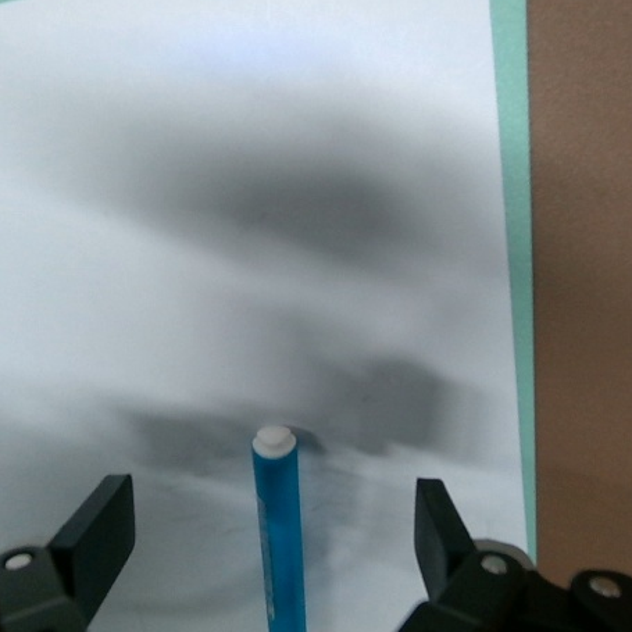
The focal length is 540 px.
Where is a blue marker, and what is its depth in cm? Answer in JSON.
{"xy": [278, 528], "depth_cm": 19.0}
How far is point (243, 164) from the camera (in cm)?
16.5
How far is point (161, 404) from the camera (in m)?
0.192
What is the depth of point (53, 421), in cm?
19.7
